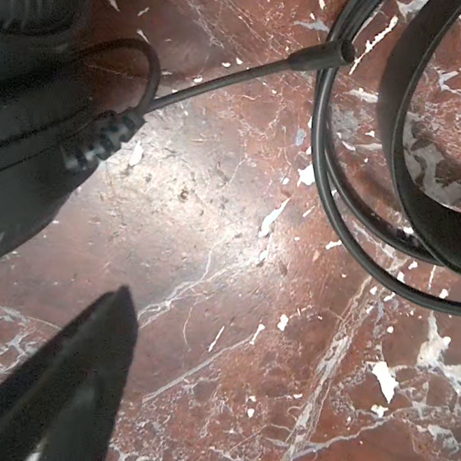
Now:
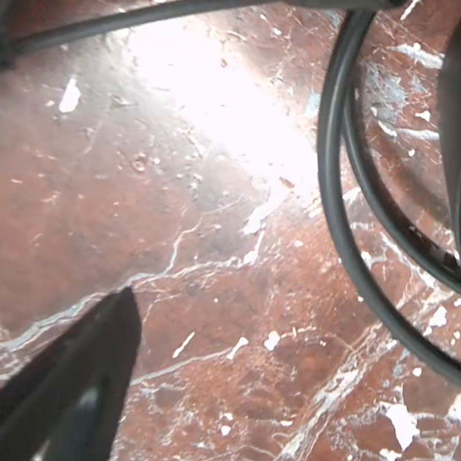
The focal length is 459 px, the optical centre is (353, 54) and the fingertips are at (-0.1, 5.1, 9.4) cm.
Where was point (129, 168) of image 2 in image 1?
[176, 199]
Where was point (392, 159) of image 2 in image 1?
[354, 166]
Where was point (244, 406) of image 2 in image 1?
[265, 386]
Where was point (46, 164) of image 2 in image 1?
[117, 205]
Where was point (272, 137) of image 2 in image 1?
[274, 162]
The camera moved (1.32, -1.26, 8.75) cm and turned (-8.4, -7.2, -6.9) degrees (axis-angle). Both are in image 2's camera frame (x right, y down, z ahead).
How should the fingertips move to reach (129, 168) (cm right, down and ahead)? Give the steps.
Match in image 1: (176, 199)
Lens distortion: small
With the camera's turn undone = (176, 199) rotated by (8.4, 7.2, 6.9) degrees = (233, 106)
Parallax in x = 233 - 129 = 104 px
Pixels from centre = 233 - 353 = -120 px
Depth = (focal length * move right - pixels from centre * move ahead) / parallax = (459 * 1.32 - (-120) * 8.75) / 104 = (605.88 - (-1050)) / 104 = 1655.88 / 104 = 15.9 cm
Right of the camera ~ -7.8 cm
Down from the camera ~ 3.7 cm
From the fingertips = (right, down, depth) - fingertips = (-7.8, 3.7, 15.9) - (-0.1, 5.1, 9.4) = (-7.7, -1.4, 6.5) cm
Is that point where the fingertips would close? no
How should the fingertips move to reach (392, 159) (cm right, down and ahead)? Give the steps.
Match in image 1: (354, 166)
Lens distortion: small, but non-square pixels can throw off triangulation
Depth ~ 15.8 cm
Right of the camera ~ 1.4 cm
Down from the camera ~ 3.4 cm
From the fingertips = (right, down, depth) - fingertips = (1.4, 3.4, 15.8) - (-0.1, 5.1, 9.4) = (1.5, -1.7, 6.4) cm
Is that point where the fingertips would close? no
